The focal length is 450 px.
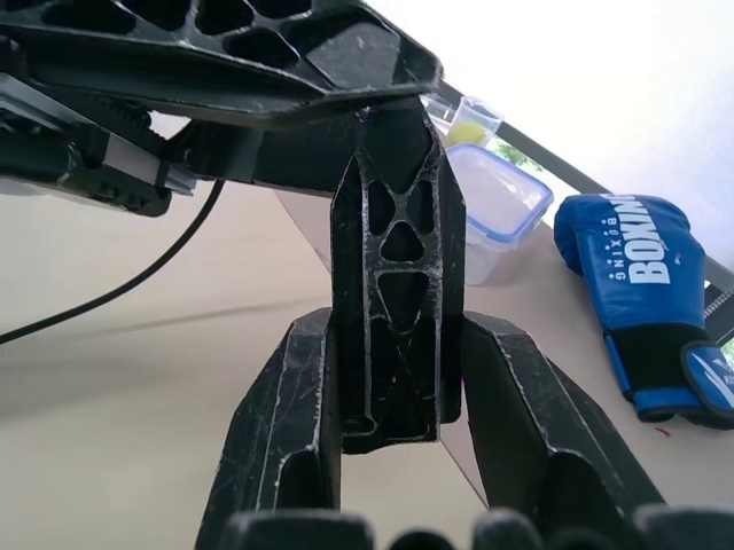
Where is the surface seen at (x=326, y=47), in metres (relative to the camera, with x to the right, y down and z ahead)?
(-0.007, -0.036, 0.071)

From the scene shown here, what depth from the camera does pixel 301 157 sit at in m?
0.127

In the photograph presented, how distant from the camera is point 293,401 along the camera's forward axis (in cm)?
6.4

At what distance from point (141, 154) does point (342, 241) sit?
6.3 cm

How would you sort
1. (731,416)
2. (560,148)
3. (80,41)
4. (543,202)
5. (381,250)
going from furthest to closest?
(560,148)
(543,202)
(731,416)
(381,250)
(80,41)

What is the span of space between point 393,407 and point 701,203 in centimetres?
68.1

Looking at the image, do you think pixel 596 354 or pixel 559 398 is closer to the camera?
pixel 559 398

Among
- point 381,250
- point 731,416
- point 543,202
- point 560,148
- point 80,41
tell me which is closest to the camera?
point 80,41

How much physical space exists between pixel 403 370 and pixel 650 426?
1.260 ft

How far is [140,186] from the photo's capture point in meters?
0.115

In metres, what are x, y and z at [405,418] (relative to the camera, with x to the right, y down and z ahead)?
(0.007, 0.029, 0.089)

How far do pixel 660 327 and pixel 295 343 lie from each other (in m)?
0.429

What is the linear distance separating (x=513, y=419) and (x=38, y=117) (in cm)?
10.4

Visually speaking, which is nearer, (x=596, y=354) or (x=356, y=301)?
(x=356, y=301)

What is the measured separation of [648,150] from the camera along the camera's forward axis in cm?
62.9

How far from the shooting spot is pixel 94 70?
0.069 m

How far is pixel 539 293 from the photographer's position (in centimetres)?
47.6

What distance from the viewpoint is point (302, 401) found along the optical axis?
64mm

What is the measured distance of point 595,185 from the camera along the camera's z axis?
0.673 m

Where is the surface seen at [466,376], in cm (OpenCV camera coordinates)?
(1.9, 2.0, 8.7)

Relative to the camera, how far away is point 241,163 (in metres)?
0.127

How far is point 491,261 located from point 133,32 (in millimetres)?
435

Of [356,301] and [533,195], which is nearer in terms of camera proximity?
[356,301]
